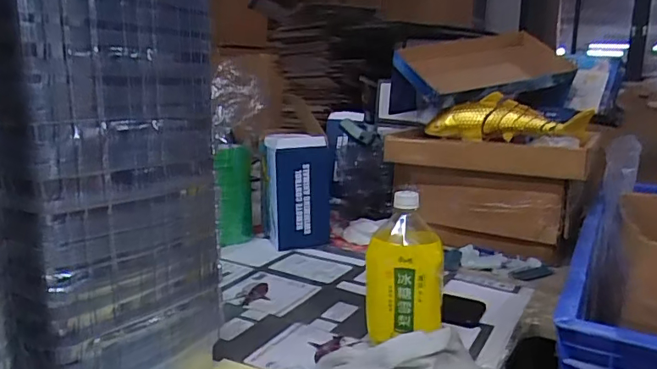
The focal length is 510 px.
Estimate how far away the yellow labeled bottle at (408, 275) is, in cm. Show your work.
Endpoints: (403, 189), (403, 333)
Physical size: about 18.7 cm
Apparent size = 333 - 189 = 144 px
Distance = focal length * physical size / apparent size = 510 * 18.7 / 144 = 66.2 cm
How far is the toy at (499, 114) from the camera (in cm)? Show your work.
Endpoints: (437, 115), (591, 119)
Physical size: about 30.6 cm
Apparent size = sqrt((591 - 437)^2 + (119 - 115)^2) = 154 px
Distance = focal length * physical size / apparent size = 510 * 30.6 / 154 = 101.3 cm
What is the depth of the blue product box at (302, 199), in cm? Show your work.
Endpoints: (298, 133), (299, 248)
Physical size: about 23.1 cm
Apparent size = sqrt((299 - 298)^2 + (248 - 133)^2) = 115 px
Distance = focal length * physical size / apparent size = 510 * 23.1 / 115 = 102.4 cm
